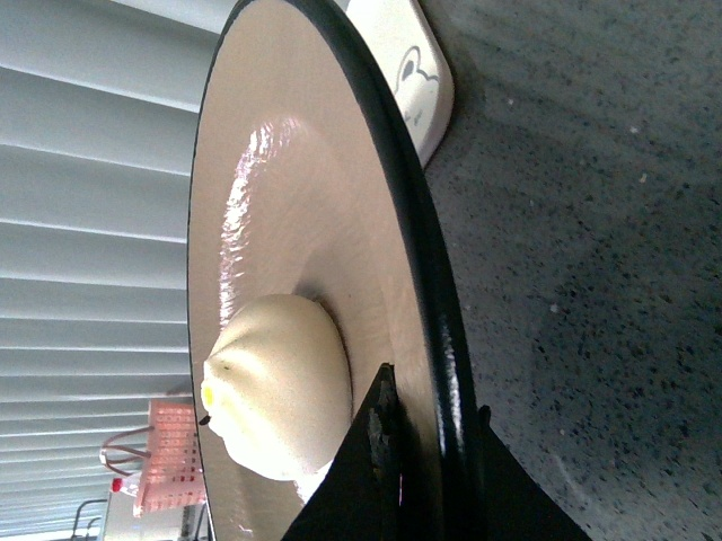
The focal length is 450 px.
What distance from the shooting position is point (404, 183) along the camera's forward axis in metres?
0.067

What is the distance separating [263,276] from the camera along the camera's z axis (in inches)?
8.40

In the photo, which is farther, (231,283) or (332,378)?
(231,283)

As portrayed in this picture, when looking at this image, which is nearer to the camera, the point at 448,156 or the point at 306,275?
the point at 306,275

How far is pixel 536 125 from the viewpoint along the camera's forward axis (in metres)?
0.199

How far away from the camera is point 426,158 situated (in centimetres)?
28.0

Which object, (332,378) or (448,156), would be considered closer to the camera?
(332,378)

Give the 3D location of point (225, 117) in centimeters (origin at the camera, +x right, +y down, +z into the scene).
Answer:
(-6.0, -7.0, 19.7)

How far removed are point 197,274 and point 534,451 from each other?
0.194m

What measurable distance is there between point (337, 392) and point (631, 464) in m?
0.096

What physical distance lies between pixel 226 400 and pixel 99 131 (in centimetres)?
56.5

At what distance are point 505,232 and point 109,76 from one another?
0.504 meters

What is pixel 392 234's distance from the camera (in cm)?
7.2

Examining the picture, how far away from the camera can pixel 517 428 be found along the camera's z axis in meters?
0.190

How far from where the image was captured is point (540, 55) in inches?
7.91

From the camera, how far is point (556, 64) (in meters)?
0.191

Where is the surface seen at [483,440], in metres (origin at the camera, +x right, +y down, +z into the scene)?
(0.020, 0.026, 0.072)

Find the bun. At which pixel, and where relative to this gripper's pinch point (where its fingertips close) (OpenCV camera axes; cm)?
(275, 382), offset (-3.3, 0.9, 3.4)
